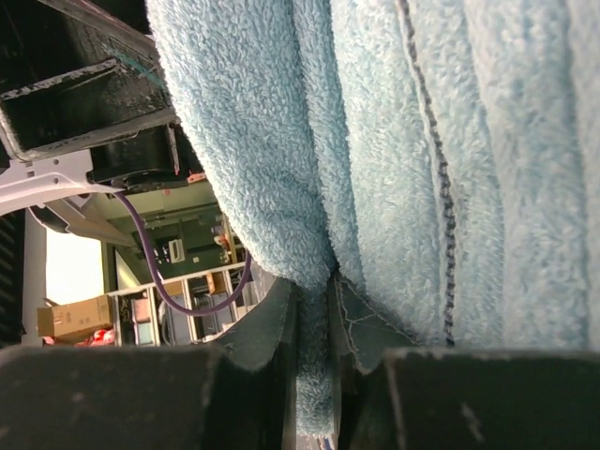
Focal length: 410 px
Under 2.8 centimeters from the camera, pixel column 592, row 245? No.
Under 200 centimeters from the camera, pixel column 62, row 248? No.
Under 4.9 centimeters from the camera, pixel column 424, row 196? No.
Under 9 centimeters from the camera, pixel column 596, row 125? Yes.
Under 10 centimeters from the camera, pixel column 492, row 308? Yes.
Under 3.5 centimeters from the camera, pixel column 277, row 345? No.
